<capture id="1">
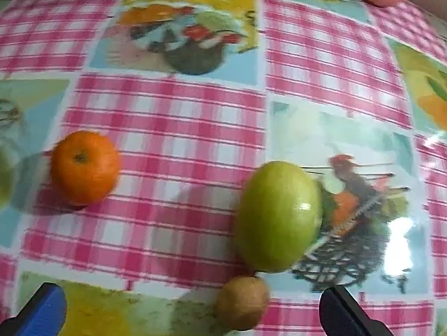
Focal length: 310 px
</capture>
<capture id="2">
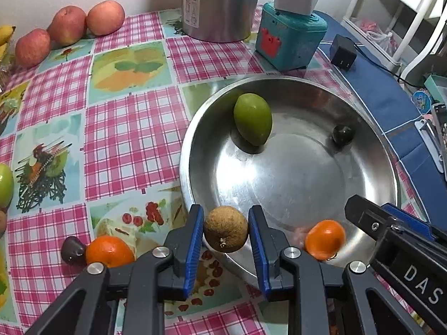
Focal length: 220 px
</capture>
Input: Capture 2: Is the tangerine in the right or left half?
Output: left
